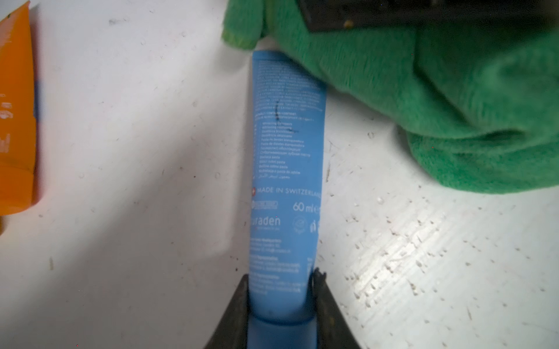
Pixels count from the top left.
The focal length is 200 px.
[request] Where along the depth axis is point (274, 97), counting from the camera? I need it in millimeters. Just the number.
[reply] 100
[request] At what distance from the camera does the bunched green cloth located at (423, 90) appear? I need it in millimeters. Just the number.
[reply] 68
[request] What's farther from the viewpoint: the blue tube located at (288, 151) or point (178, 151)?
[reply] point (178, 151)
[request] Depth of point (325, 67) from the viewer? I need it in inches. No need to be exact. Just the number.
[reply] 3
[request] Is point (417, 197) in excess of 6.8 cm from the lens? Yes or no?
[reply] yes
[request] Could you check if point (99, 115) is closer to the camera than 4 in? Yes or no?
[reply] no
